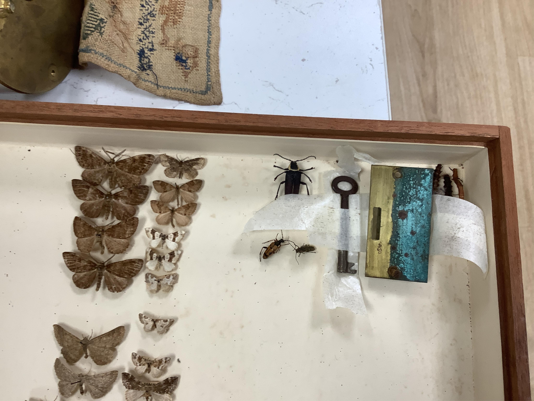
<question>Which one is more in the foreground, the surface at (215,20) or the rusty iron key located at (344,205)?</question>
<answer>the rusty iron key located at (344,205)</answer>
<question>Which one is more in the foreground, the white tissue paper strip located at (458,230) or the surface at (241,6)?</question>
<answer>the white tissue paper strip located at (458,230)</answer>
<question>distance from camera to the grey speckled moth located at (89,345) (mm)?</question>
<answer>219 mm</answer>
